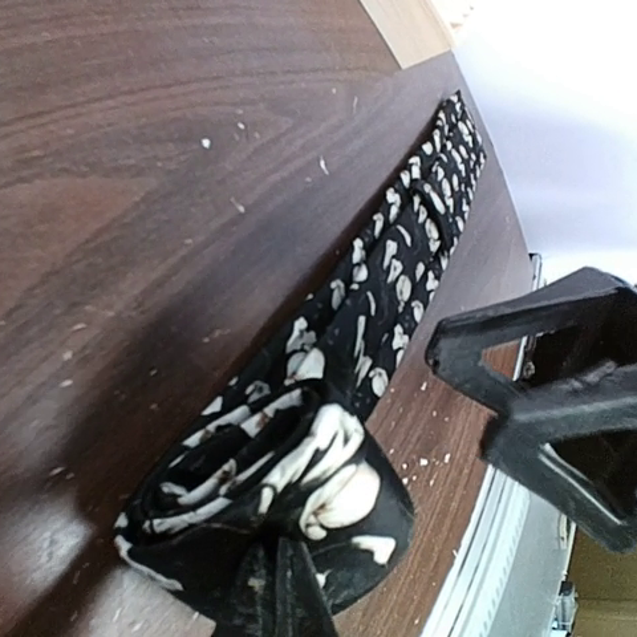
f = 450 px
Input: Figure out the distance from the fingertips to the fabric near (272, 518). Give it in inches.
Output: 0.6
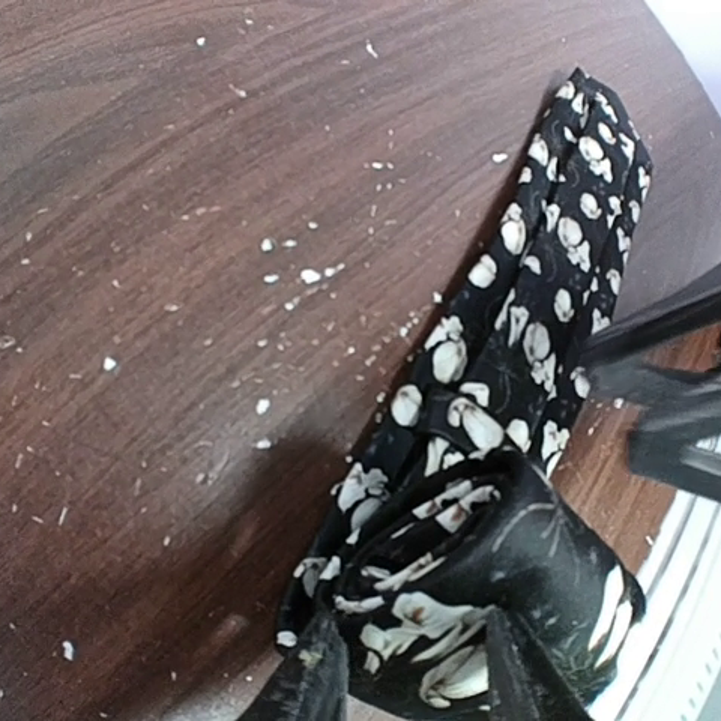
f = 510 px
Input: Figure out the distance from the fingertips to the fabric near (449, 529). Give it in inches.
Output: 0.9
